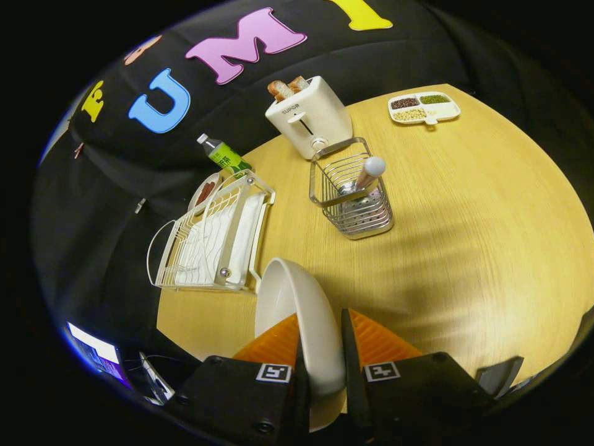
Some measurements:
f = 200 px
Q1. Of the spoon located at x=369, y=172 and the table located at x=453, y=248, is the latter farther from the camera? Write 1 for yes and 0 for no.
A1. 1

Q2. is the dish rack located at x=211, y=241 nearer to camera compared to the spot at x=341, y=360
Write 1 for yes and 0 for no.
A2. 0

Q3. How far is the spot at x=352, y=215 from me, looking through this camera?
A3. 22.8 cm.

